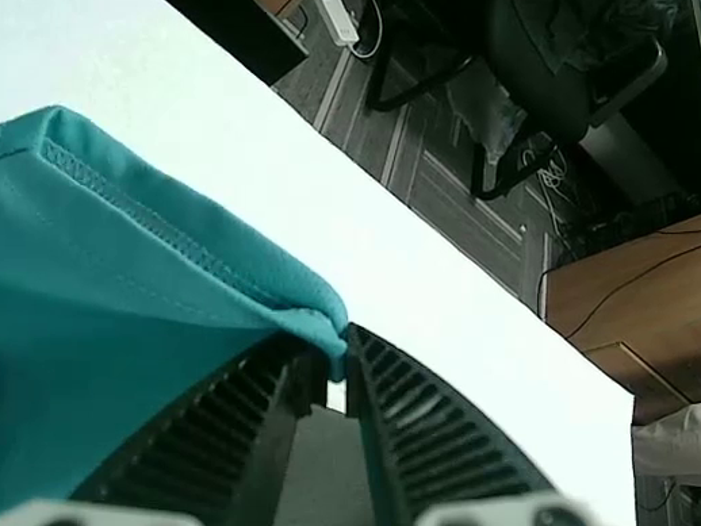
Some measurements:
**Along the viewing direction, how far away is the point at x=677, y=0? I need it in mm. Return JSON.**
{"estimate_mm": 1496}

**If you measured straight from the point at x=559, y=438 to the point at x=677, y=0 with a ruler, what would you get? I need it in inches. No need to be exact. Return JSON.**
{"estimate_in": 58}

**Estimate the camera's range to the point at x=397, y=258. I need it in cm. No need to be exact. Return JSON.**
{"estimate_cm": 41}

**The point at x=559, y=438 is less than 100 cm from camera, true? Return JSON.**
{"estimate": true}

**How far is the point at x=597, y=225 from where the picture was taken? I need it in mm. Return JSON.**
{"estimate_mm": 2225}

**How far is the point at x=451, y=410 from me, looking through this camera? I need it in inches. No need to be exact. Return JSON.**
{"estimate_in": 4}

